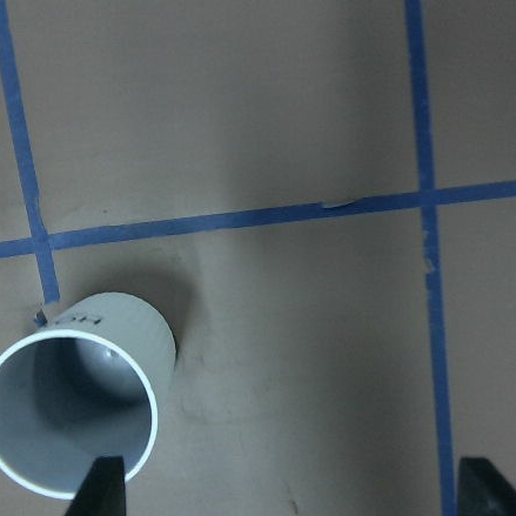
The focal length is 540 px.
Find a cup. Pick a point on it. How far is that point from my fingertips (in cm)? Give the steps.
Where the fingertips would meet: at (287, 469), depth ~ 16.0 cm
Cup: at (73, 395), depth ~ 29.4 cm
Forward = object depth - fingertip depth = 29.4 - 16.0 = 13.4 cm
Right of the fingertips ~ -10.6 cm
Down from the fingertips ~ 0.8 cm
Total distance = sqrt(forward**2 + right**2 + down**2) = sqrt(13.4**2 + (-10.6)**2 + 0.8**2) = 17.1 cm
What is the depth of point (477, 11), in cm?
26.6
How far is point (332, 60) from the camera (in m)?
0.269
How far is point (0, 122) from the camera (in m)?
0.276
